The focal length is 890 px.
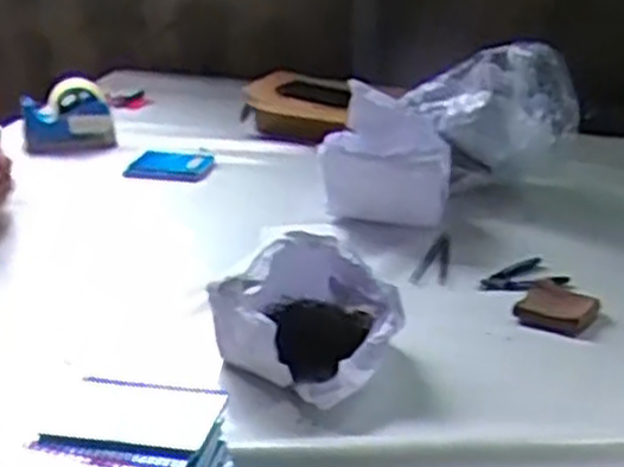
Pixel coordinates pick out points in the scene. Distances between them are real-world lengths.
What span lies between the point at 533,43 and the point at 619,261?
0.378 m

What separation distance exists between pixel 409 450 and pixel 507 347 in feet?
0.830

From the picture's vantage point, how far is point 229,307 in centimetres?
96.8

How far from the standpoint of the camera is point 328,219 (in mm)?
1410

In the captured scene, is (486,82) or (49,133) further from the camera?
(49,133)

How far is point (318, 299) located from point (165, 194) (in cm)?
61.7

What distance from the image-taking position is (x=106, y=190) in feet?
5.359

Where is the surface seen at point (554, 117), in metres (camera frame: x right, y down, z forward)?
(0.416, -0.199, 1.514)

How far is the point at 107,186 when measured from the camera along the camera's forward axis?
1.637m

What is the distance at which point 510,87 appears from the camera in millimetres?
1444

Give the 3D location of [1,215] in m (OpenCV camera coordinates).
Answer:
(-0.482, -0.027, 1.444)

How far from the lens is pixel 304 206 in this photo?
1426 millimetres

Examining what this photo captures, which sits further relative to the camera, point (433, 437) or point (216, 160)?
point (216, 160)

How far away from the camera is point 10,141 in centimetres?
170.9

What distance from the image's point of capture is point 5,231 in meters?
1.464

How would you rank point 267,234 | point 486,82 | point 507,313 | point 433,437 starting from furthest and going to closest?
point 486,82 → point 267,234 → point 507,313 → point 433,437

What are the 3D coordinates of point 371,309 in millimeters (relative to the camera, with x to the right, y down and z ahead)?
(71, 91, 1057)

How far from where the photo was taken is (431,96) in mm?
1500

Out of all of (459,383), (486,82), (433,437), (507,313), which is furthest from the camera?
(486,82)

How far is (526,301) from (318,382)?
1.122ft

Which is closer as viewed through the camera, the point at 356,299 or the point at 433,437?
the point at 433,437

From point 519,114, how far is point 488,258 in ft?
0.957

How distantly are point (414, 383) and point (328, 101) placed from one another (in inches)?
39.68
